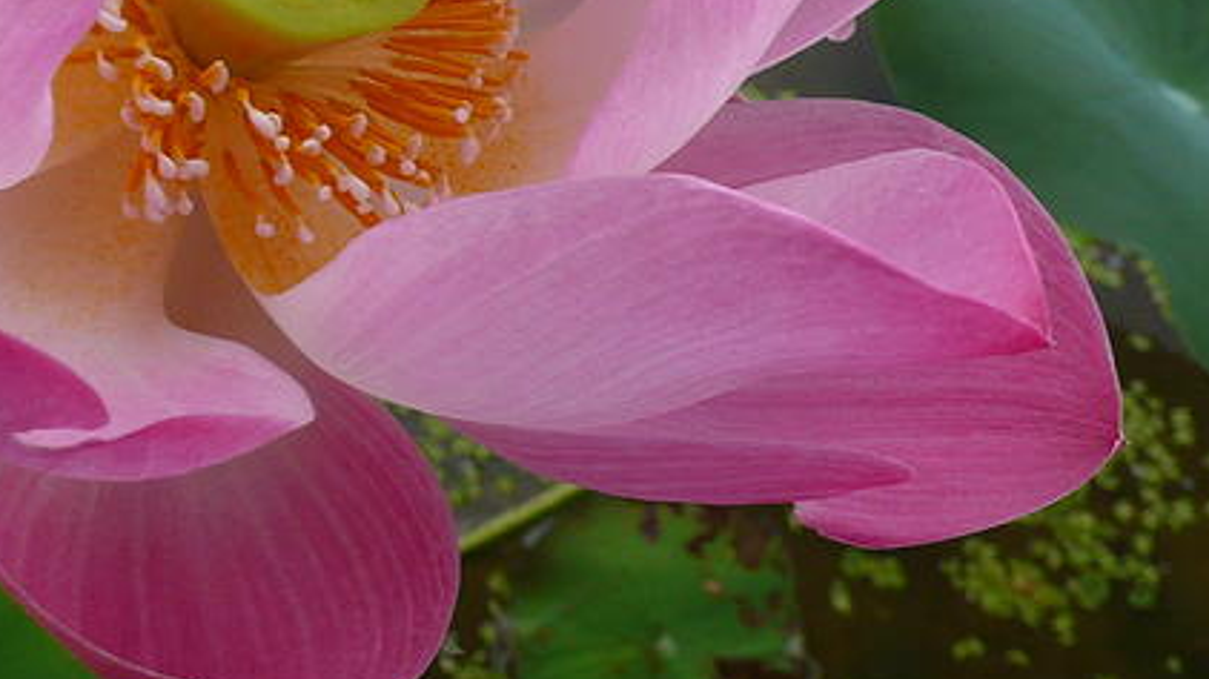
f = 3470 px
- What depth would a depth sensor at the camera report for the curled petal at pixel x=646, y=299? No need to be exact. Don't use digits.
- thirteen inches
